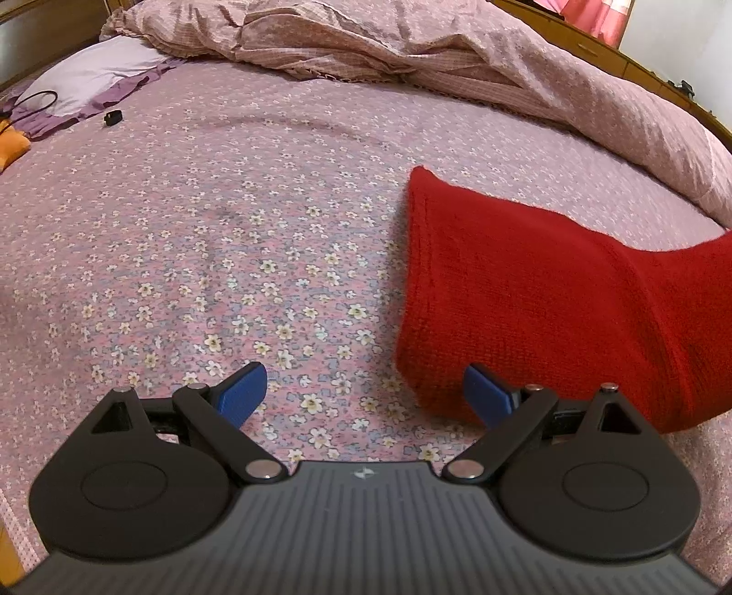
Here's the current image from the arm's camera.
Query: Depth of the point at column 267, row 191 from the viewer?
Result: ~289 mm
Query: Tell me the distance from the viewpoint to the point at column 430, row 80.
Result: ~530 mm
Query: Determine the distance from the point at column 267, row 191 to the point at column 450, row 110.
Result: ~369 mm
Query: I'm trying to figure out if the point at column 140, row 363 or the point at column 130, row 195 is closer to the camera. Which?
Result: the point at column 140, row 363
